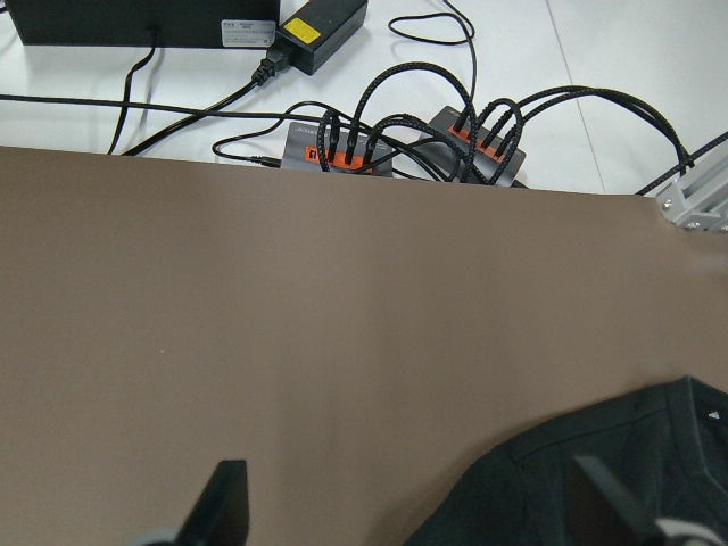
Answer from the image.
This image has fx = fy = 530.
How far off is pixel <83, 329> from whoever took this picture, in centimeters? A rough figure will do. 27
Please compare pixel <56, 280> and pixel <611, 238> and say which is nearer to the camera. pixel <56, 280>
Length of the straight line joining pixel <109, 391> and pixel <83, 329>, in centimeters? A rough figure will do. 4
Tell me how far into the scene pixel <336, 352> sits, measured from the camera. Answer in centimeters. A rough figure will do. 29
